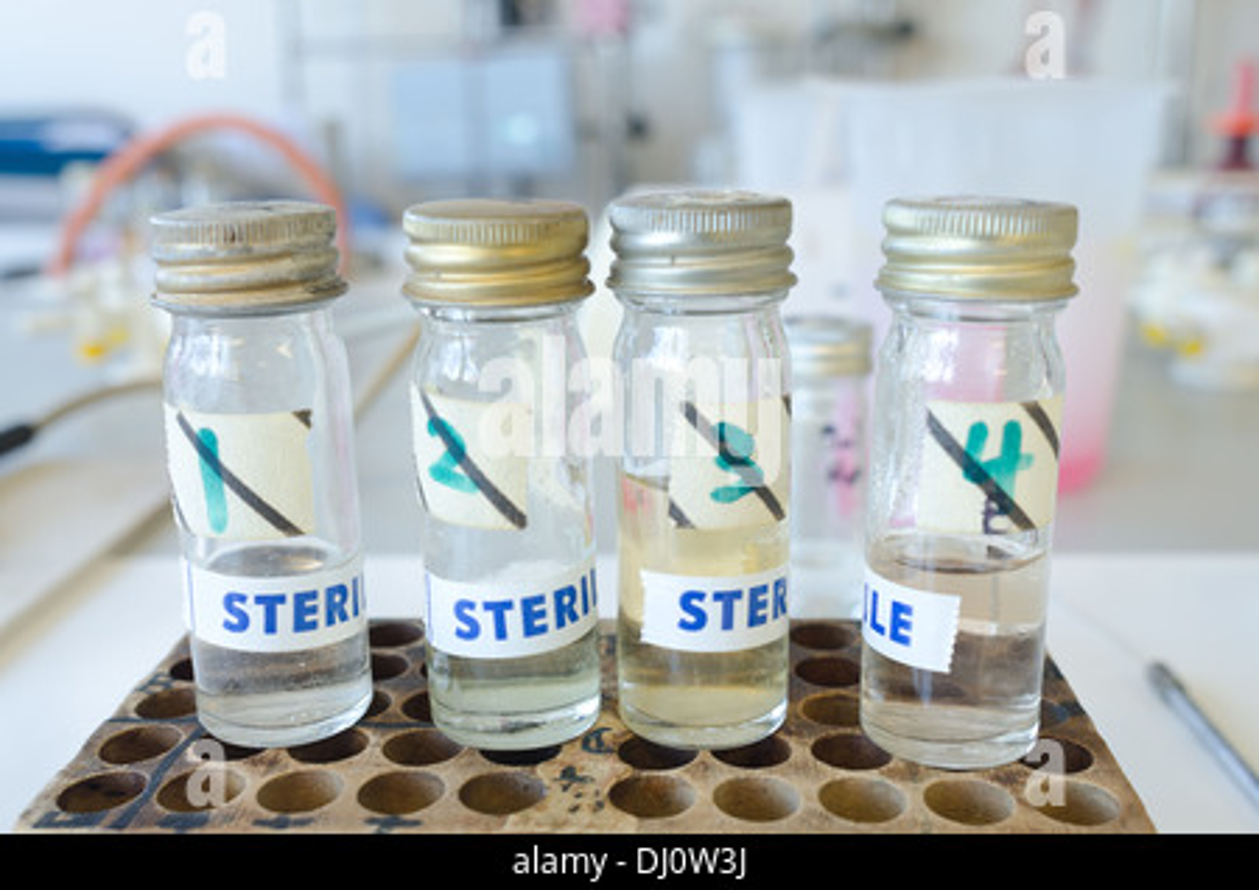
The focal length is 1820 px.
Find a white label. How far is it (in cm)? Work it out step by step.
Location: (275, 608)
Edges: (186, 611), (365, 605)
Apparent size = √((365 − 186)² + (611 − 605)²) = 179 px
Real size ≈ 2.8 cm
Distance = focal length × real size / apparent size = 1820 × 2.8 / 179 = 28.5 cm
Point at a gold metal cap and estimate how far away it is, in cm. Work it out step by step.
Location: (244, 256)
Edges: (155, 261), (337, 253)
Apparent size = √((337 − 155)² + (261 − 253)²) = 182 px
Real size ≈ 2.6 cm
Distance = focal length × real size / apparent size = 1820 × 2.6 / 182 = 26.0 cm
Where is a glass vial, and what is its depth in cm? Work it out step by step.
Location: (963, 479)
Edges: (947, 765), (980, 200)
Apparent size = √((980 − 947)² + (765 − 200)²) = 566 px
Real size ≈ 8.6 cm
Distance = focal length × real size / apparent size = 1820 × 8.6 / 566 = 27.7 cm
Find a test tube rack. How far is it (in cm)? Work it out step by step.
Location: (580, 771)
Edges: (68, 771), (1126, 779)
Apparent size = √((1126 − 68)² + (779 − 771)²) = 1058 px
Real size ≈ 16.2 cm
Distance = focal length × real size / apparent size = 1820 × 16.2 / 1058 = 27.9 cm
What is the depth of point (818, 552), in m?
0.364
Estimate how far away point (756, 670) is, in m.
0.287
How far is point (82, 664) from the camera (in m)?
0.352
